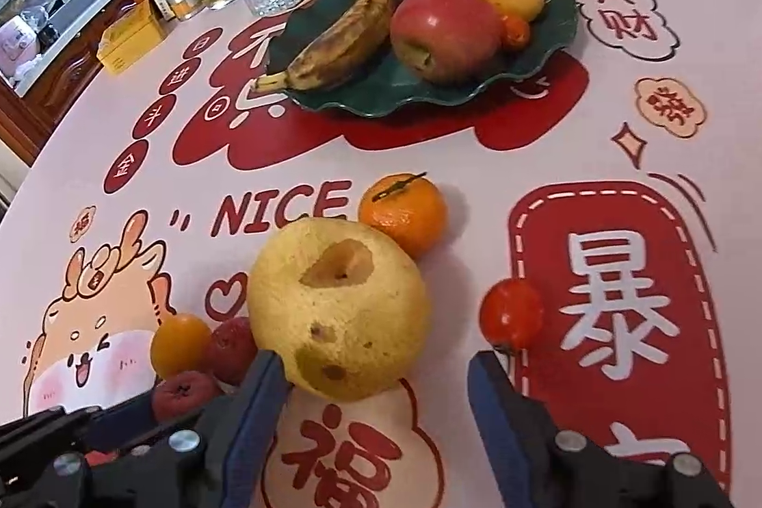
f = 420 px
1. will need to grip the yellow fruit @ x=338, y=299, how wide is it
Roughly 0.068m.
2. Using depth, how far is the yellow fruit @ x=338, y=299 from the banana @ x=345, y=46?
Roughly 0.191m.
3. Give the depth of the yellow fruit @ x=338, y=299 relative to the camera.
Roughly 0.133m.
